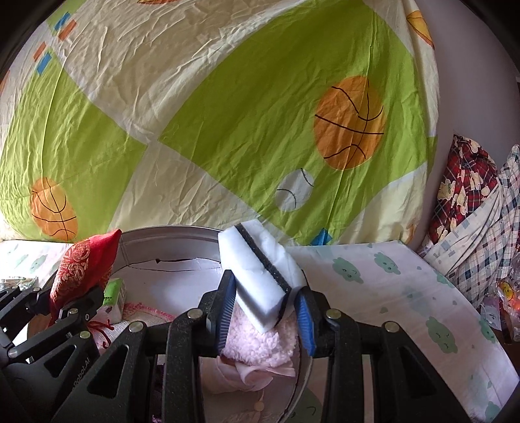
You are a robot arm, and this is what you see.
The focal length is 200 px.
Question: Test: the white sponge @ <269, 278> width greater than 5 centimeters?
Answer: No.

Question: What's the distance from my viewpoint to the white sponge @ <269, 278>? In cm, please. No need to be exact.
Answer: 10 centimeters.

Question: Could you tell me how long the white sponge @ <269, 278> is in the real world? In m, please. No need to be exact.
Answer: 0.06 meters.

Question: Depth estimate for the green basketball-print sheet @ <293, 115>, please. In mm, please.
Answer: 257 millimeters.

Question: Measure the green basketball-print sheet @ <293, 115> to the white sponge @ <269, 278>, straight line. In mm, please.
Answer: 248 millimeters.

